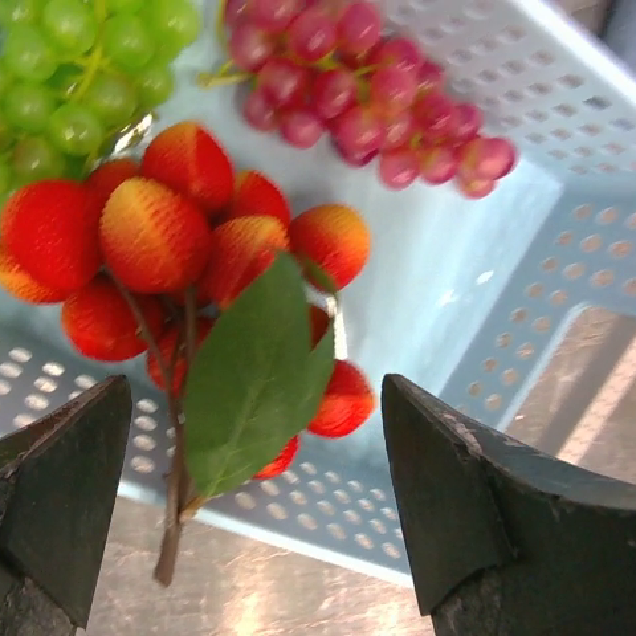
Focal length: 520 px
Q1. Edge to edge, how wide is the strawberry?
A. 5.4 cm
B. 3.6 cm
C. 1.6 cm
D. 2.4 cm
A1. B

Q2. Report the point-to-point distance between the green leaf near (253, 378) and the strawberry near (154, 233).
A. 5.3 cm
B. 3.0 cm
A2. A

